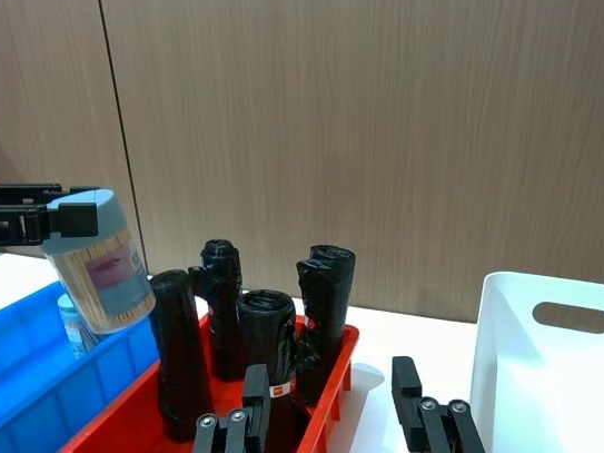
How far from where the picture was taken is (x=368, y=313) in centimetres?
63.4

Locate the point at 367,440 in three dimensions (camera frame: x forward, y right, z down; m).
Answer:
(0.416, 0.064, 0.208)

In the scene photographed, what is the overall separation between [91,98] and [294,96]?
0.332 m

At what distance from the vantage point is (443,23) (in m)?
0.493

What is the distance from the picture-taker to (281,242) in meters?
0.658

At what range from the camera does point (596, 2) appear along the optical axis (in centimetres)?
43.7

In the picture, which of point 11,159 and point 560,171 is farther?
point 11,159

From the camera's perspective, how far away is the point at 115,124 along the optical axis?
27.20 inches

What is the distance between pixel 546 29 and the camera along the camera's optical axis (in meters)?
0.460

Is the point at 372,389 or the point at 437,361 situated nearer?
the point at 372,389

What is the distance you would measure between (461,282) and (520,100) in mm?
240

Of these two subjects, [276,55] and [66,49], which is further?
[66,49]

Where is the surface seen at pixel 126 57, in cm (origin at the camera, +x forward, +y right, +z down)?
(64.7, -25.3, -24.4)

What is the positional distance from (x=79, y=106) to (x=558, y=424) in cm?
77.3

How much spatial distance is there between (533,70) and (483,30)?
0.233 ft

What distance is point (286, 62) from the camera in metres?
0.570

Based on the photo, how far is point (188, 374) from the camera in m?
0.391

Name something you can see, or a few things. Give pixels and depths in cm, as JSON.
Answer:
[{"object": "white box", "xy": [513, 363], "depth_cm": 50.1}]
